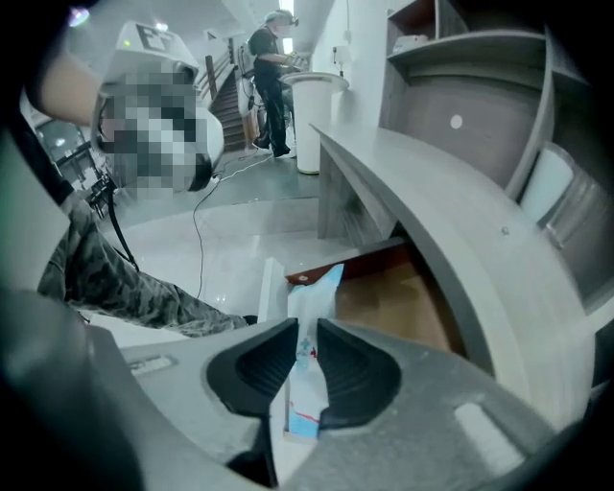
[request] Which of the spot at [433, 332] and the spot at [313, 120] is the camera farther from?
[reply] the spot at [313, 120]
[request] Need the farther of the spot at [323, 324] and the spot at [392, 342] from the camera.
[reply] the spot at [323, 324]
[request] Compute the depth of the spot at [371, 337] in camera coordinates.
[reply] 6.7 cm
[request] Depth check: is the spot at [377, 315] in front of the spot at [248, 129] from the camera's point of view? (Y/N)
[reply] Y
